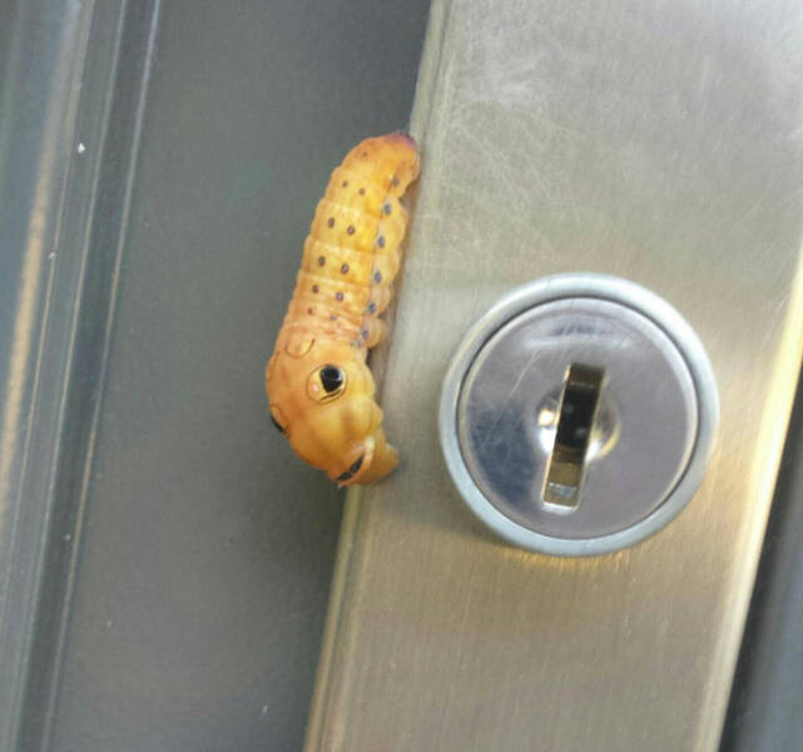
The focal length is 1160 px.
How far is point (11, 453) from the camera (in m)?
0.162
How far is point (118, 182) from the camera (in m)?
0.162
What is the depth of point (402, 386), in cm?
13.7
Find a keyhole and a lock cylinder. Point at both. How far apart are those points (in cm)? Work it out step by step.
Keyhole: pixel (573, 435), depth ~ 13.0 cm
Lock cylinder: pixel (578, 414), depth ~ 13.0 cm
Offset across the image ~ 0.2 cm
Depth offset = 13.0 - 13.0 = 0.0 cm
Total distance = sqrt(offset across the image**2 + depth offset**2) = sqrt(0.2**2 + 0.0**2) = 0.2 cm
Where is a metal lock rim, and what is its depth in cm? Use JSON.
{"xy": [549, 296], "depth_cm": 13.1}
